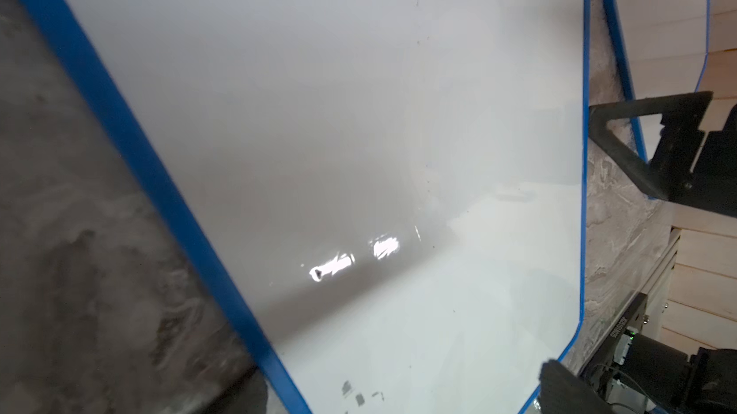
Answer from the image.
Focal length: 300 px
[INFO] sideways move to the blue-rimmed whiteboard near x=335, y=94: Left: 0.8 inches
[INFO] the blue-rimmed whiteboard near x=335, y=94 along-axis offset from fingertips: 1.2 inches
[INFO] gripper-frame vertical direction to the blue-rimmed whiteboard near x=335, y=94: Up
